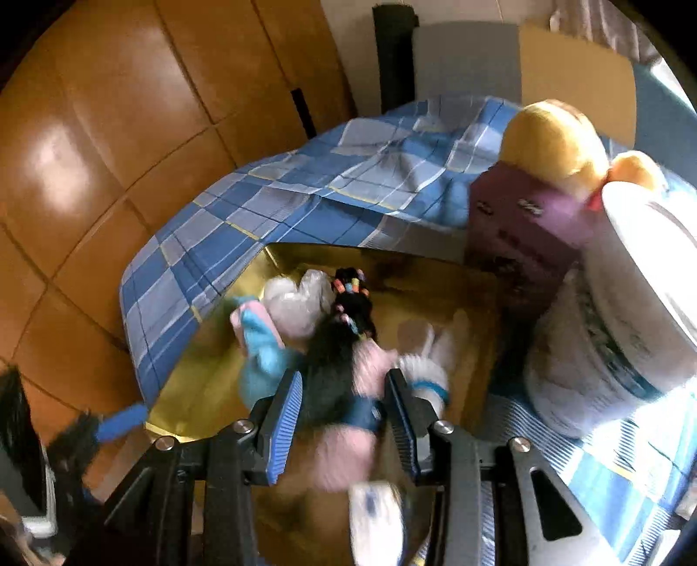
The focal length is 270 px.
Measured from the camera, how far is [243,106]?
0.751 meters

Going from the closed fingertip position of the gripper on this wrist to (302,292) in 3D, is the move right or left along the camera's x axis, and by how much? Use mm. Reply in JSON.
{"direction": "left", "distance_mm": 40}

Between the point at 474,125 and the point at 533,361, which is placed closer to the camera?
the point at 533,361

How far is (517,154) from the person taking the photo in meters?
0.163

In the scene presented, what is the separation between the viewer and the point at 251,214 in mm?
499

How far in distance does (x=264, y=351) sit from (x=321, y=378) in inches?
1.97

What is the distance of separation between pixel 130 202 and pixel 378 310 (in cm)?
84.9

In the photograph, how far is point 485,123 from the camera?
39.2 cm

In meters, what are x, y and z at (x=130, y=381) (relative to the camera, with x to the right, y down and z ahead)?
(-0.784, 0.289, 0.733)

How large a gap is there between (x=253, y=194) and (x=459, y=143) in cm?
45.4

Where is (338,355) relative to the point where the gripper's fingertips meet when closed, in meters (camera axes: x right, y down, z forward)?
(-0.004, 0.000, 0.058)

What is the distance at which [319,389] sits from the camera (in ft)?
0.569

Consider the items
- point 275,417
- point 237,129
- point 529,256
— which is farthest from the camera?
point 237,129

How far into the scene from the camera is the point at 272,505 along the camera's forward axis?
0.600ft

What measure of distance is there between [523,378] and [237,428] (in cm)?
22.8

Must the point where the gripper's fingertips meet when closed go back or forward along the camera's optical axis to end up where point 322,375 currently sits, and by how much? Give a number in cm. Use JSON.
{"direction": "forward", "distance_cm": 4.9}

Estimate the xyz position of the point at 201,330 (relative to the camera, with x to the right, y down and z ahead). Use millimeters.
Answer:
(-158, 30, 271)

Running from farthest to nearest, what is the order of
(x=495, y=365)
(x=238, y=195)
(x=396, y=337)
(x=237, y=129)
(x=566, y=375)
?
(x=237, y=129)
(x=238, y=195)
(x=396, y=337)
(x=495, y=365)
(x=566, y=375)

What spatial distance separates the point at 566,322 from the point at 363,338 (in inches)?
6.12

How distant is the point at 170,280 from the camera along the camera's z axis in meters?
0.452

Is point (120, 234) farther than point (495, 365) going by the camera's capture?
Yes

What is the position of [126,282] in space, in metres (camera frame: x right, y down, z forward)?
(-0.573, -0.056, 0.538)

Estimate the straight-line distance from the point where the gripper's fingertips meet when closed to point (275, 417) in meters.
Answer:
0.053

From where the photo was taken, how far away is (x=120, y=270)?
657 millimetres

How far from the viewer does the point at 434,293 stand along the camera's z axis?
25.9cm

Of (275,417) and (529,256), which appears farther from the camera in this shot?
(529,256)

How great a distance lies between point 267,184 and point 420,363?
1.831ft
